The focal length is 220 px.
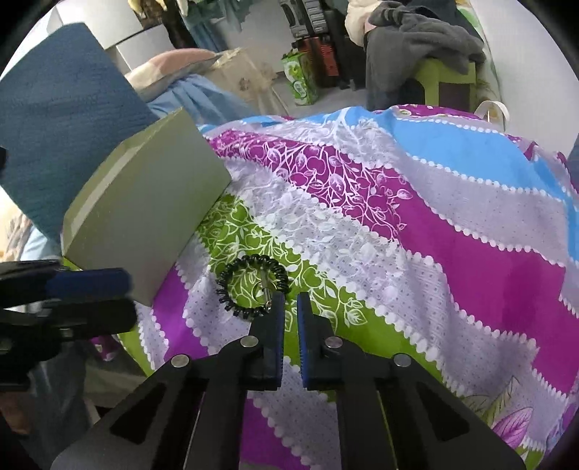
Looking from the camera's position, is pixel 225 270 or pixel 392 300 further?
pixel 225 270

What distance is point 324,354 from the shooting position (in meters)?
0.076

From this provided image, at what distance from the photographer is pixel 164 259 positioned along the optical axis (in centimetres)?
20.0

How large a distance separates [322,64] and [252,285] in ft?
5.269

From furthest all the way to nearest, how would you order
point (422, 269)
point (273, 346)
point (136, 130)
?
point (136, 130) → point (422, 269) → point (273, 346)

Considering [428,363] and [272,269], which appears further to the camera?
[272,269]

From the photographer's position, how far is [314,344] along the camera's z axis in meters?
0.080

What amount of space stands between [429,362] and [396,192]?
0.118 metres

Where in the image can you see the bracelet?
(253, 286)

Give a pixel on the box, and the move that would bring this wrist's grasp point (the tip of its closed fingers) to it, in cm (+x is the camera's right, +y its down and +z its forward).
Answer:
(145, 224), offset (-13.1, -5.2, 4.4)

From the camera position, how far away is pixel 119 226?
152 millimetres

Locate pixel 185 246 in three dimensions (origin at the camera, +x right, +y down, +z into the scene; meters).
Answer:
(-0.108, 0.005, 0.219)

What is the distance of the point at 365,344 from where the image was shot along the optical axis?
123 millimetres

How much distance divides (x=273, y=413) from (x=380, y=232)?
0.151m

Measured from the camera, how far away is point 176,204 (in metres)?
0.198

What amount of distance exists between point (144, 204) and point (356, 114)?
0.255 metres

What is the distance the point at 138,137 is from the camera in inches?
9.66

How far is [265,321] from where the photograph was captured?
0.308 feet

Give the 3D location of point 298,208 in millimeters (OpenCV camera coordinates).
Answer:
(10, -29, 193)
